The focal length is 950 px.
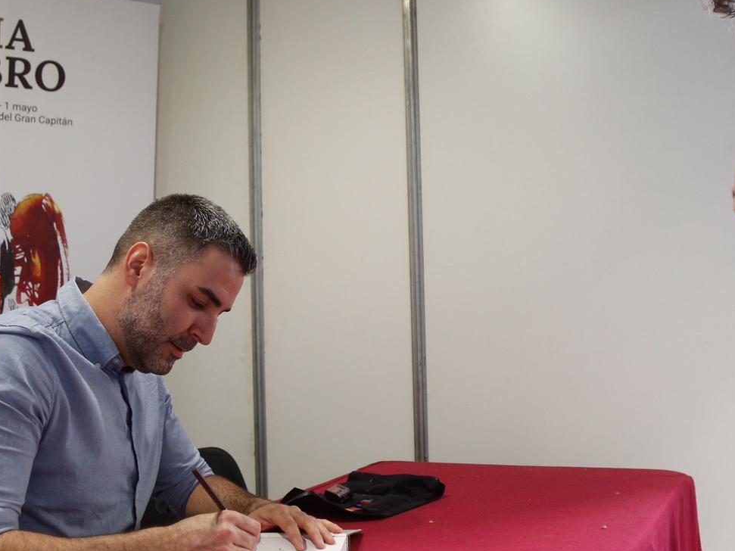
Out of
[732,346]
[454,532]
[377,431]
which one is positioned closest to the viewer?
[454,532]

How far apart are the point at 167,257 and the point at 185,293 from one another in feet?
0.27

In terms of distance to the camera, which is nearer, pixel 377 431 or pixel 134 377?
pixel 134 377

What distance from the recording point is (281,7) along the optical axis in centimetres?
396

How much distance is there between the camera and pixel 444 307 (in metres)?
3.64

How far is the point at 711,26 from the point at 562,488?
5.86 ft

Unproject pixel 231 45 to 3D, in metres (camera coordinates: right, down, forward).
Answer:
(-0.58, -0.98, 4.07)

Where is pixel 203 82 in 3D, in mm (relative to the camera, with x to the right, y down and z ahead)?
(-704, -839, 4133)

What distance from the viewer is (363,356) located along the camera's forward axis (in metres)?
3.79

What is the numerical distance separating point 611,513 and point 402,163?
198 cm

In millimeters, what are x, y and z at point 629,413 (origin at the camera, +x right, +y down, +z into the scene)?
(926, 486, 3335)

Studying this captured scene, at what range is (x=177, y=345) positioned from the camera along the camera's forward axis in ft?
6.30

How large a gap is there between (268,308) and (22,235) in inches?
38.9

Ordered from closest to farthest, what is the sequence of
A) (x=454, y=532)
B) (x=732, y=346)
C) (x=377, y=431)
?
(x=454, y=532) < (x=732, y=346) < (x=377, y=431)

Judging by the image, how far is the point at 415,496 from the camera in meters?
2.20

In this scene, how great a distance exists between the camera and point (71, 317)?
183cm

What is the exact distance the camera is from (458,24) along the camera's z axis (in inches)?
142

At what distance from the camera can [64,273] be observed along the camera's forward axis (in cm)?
381

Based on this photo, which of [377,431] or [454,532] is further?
[377,431]

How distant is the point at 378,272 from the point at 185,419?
3.60ft

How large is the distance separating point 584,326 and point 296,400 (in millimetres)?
1233

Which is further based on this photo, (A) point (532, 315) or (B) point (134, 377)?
(A) point (532, 315)

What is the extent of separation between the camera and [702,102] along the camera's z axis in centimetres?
322
